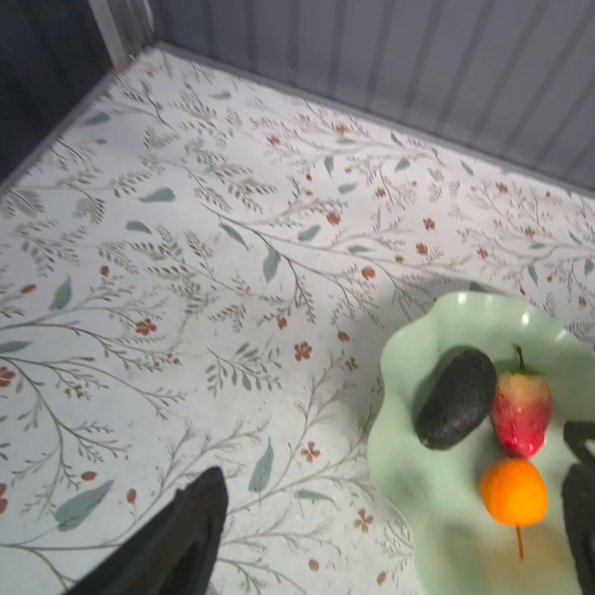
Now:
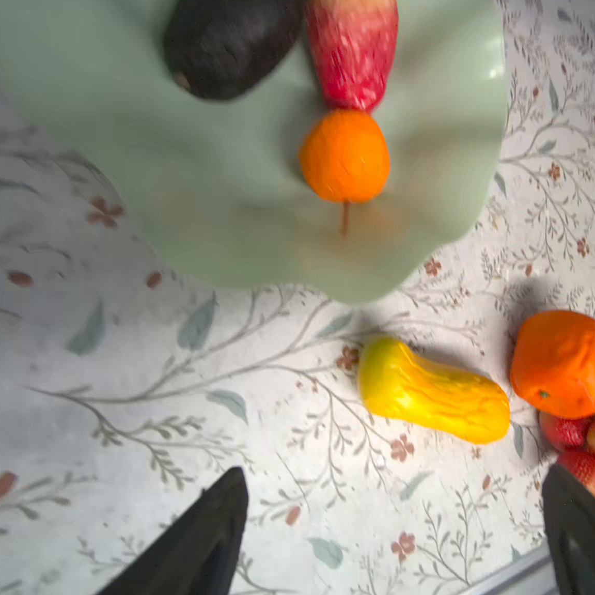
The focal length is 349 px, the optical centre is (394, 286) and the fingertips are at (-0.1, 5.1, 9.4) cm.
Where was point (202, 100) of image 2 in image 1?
[431, 450]
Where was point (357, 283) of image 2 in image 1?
out of view
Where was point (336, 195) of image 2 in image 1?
[511, 521]
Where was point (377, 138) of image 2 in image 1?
[536, 479]
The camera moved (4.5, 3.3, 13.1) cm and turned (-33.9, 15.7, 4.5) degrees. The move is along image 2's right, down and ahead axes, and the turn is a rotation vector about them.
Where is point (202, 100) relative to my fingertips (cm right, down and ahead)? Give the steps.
Match in image 1: (431, 450)
Lens distortion: small
Corrected for the turn = (431, 450) rotated by (33.9, -15.7, -4.5) degrees = (337, 232)
Disparity in x = 337 − 202 = 135 px
Pixels from centre = 337 − 394 = -57 px
Depth = (focal length × move right − pixels from centre × move ahead) / disparity = (349 × 4.5 − (-57) × 13.1) / 135 = (1570.5 − (-746.7)) / 135 = 2317.2 / 135 = 17.2 cm
Right of the camera ≈ -9.5 cm
Down from the camera ≈ -8.6 cm
Offset = (right, down, depth) − fingertips = (-9.5, -8.6, 17.2) − (-0.1, 5.1, 9.4) = (-9.4, -13.7, 7.8) cm
Between the fingers? no
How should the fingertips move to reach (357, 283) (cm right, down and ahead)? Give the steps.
Match in image 1: out of view, so can't triangulate
Depth by eye ≈ 16.7 cm
Right of the camera = (x − centre x) × depth / focal length = (357 − 394) × 16.7 / 349 = -1.8 cm
Down from the camera = (y − centre y) × depth / focal length = (283 − 286) × 16.7 / 349 = -0.1 cm
Offset = (right, down, depth) − fingertips = (-1.8, -0.1, 16.7) − (-0.1, 5.1, 9.4) = (-1.7, -5.2, 7.3) cm
Between the fingers? no
